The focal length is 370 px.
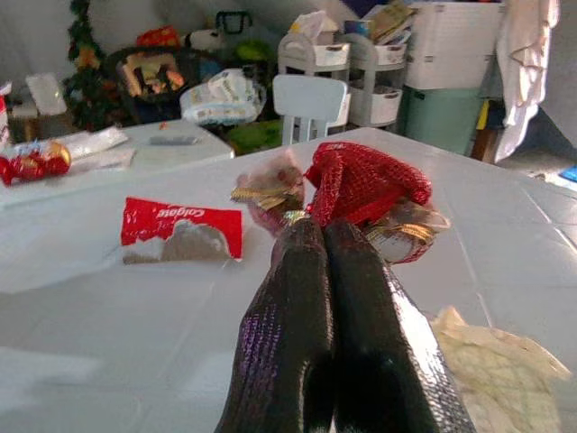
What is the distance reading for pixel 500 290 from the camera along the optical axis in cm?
31.9

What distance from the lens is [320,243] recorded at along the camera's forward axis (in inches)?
3.16

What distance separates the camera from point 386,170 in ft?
0.391

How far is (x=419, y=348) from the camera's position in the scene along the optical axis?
0.061 m

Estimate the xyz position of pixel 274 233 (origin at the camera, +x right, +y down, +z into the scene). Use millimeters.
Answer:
(-4, 8, 132)

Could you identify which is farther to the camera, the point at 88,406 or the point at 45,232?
the point at 45,232

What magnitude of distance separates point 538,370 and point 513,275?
5.40 inches

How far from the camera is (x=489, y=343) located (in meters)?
0.232

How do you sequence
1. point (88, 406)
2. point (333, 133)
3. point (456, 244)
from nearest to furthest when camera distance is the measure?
point (88, 406) → point (456, 244) → point (333, 133)

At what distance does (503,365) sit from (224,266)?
0.222 meters

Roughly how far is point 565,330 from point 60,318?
0.383 metres

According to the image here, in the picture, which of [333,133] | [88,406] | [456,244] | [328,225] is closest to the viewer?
[328,225]

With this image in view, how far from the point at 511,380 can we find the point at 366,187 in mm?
184

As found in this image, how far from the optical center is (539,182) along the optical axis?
20.51 inches

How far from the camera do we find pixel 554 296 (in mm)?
314

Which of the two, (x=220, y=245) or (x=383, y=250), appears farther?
(x=220, y=245)

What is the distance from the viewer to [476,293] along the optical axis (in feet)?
1.034

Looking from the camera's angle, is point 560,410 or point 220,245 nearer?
point 560,410

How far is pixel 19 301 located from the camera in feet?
0.972

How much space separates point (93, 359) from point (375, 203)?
22.7 cm

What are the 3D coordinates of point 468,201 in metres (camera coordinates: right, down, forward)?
(0.235, -0.013, 0.468)

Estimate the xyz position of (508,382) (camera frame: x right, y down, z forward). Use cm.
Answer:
(13.3, 10.2, 21.8)

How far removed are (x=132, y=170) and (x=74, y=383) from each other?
978 millimetres
